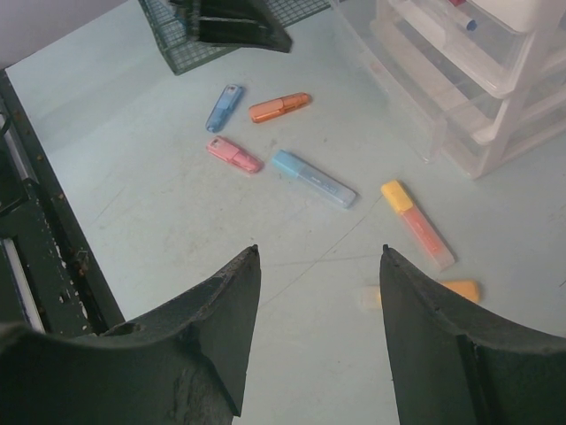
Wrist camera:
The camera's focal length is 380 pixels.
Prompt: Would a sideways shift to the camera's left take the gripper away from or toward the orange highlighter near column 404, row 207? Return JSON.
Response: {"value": "away from"}

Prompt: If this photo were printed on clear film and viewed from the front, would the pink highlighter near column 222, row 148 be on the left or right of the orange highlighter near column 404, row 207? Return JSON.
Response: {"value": "left"}

